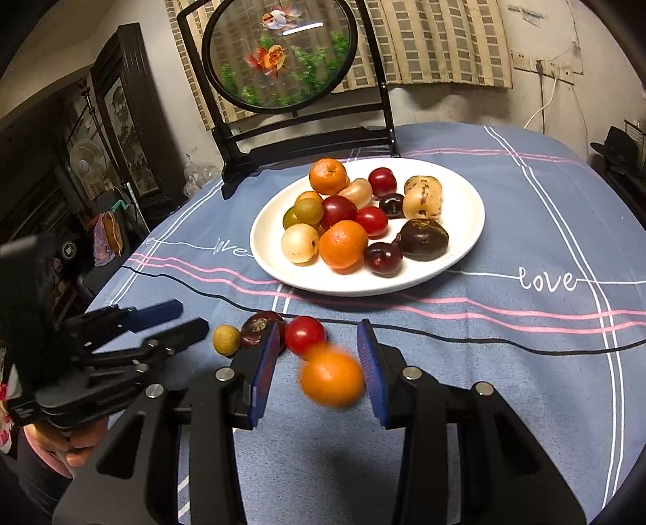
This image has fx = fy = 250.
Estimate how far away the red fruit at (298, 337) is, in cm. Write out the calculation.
Real size ≈ 3.0 cm
Endpoints: (287, 347), (320, 322)
Apparent size = sqrt((320 - 287)^2 + (347 - 322)^2) = 41 px
Depth = focal length * real size / apparent size = 250 * 3.0 / 41 = 18.3 cm
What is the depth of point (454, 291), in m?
0.18
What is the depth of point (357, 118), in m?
0.94
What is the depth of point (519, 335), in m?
0.13
